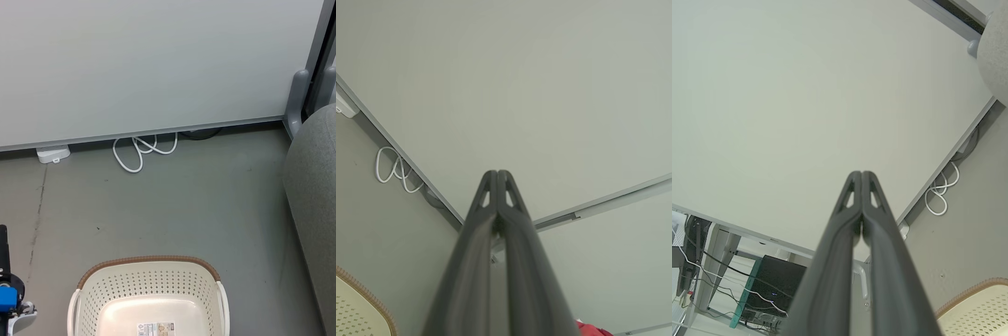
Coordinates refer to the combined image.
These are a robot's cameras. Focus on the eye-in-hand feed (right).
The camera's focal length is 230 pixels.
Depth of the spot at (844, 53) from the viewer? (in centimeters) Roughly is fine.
63
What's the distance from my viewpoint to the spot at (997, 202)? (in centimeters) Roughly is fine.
59
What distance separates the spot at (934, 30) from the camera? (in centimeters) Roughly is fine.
59
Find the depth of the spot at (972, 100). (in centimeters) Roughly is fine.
67
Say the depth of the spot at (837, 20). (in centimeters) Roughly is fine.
59
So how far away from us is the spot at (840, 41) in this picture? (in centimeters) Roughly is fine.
61
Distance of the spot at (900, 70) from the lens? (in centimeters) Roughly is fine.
64
